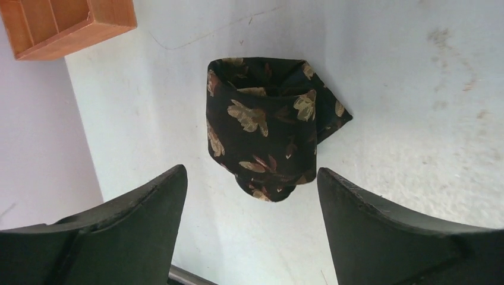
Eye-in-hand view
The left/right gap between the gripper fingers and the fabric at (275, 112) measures 16 millimetres right.
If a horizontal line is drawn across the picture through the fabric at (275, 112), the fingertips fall below it.
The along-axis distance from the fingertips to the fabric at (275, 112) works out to 34 millimetres.
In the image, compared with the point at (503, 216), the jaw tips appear higher.
